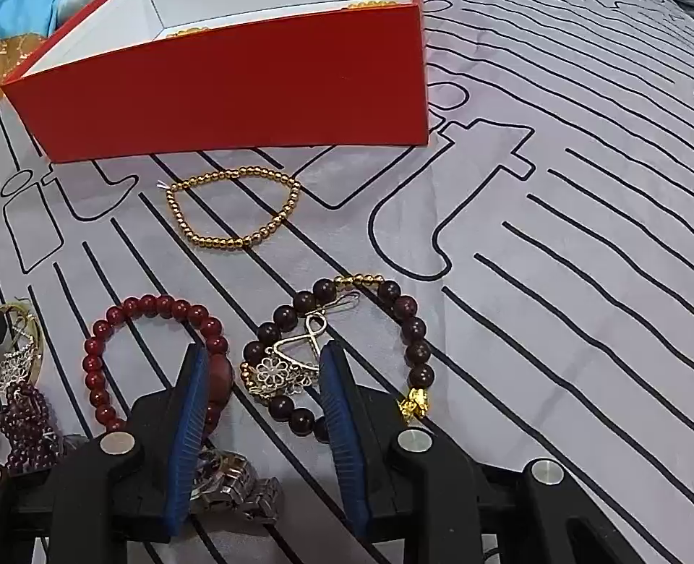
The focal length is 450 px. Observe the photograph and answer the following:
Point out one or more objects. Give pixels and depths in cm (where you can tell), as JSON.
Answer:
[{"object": "red bead bracelet", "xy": [144, 311]}, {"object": "bed", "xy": [621, 304], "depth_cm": 13.8}, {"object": "gold bead bracelet", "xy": [239, 210]}, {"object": "dark bead bracelet", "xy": [413, 340]}, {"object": "small purple bead strand", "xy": [29, 419]}]

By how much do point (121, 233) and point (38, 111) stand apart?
9.7 cm

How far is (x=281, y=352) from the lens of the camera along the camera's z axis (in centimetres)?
14.3

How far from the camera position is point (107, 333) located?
6.18 inches

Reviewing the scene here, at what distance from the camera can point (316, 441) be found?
13.1 centimetres

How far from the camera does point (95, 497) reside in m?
0.06

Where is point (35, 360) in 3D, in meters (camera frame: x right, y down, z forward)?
(-0.130, 0.037, 0.156)

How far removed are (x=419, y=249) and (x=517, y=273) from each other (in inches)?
1.47

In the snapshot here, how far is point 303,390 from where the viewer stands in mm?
140

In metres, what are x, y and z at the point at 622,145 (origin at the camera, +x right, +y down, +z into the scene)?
(0.134, -0.059, 0.176)

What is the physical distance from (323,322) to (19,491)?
0.354 ft

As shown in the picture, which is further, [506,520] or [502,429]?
[502,429]

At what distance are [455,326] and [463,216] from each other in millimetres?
46

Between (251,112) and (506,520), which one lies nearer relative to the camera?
(506,520)

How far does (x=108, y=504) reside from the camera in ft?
0.19

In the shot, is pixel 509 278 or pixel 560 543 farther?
pixel 509 278

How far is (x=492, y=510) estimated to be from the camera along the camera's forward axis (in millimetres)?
73

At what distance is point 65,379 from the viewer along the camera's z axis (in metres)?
0.15
